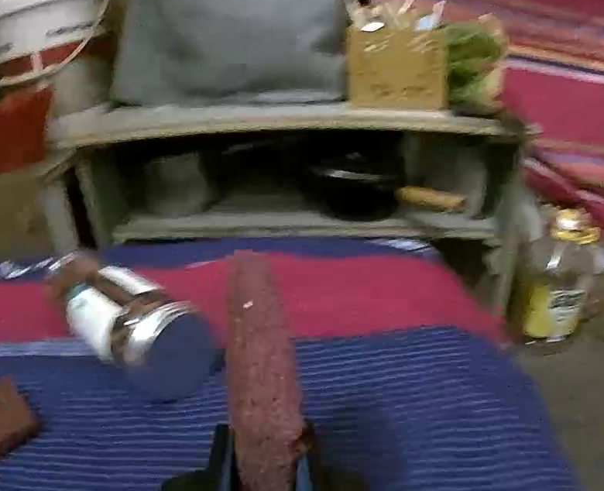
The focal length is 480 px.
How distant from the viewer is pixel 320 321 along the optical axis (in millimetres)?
318

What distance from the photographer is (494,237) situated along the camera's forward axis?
785 mm

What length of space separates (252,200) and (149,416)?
0.70 meters

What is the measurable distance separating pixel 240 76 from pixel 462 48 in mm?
415

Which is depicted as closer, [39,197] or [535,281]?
[39,197]

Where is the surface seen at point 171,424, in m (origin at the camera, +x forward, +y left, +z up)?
(0.248, 0.073, -0.100)

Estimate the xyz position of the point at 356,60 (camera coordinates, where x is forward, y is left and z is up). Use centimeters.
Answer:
(70.7, -8.8, 29.0)

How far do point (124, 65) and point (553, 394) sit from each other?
1131mm

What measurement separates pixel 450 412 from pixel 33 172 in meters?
0.71

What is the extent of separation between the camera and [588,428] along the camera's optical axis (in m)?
0.81

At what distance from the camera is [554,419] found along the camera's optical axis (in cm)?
84.1

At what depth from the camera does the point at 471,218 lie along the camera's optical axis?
80.1 centimetres

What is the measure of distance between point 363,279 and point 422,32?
0.51 m

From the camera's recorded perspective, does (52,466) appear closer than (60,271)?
Yes

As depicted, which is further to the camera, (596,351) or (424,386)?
(596,351)

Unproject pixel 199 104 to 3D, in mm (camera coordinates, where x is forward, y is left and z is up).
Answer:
(838, 182, 263)

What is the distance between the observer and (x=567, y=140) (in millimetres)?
1080

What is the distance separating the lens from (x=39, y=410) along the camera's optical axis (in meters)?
0.26

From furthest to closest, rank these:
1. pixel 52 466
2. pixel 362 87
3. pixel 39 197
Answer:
1. pixel 362 87
2. pixel 39 197
3. pixel 52 466

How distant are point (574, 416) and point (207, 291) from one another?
0.87 meters

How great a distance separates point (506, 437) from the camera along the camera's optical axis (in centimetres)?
22.1

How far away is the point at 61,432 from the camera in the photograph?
0.788 feet

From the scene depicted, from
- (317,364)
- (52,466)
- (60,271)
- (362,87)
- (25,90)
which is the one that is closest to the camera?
(52,466)
